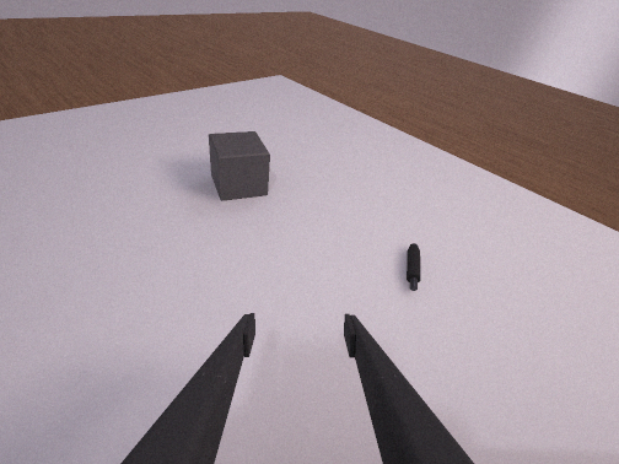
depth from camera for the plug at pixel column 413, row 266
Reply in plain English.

I'd estimate 268 mm.

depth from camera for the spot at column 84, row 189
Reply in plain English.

I'd estimate 301 mm.

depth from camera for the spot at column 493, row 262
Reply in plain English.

I'd estimate 302 mm.

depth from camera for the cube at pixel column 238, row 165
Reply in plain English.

I'd estimate 298 mm.

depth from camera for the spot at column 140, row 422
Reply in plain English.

I'd estimate 165 mm.

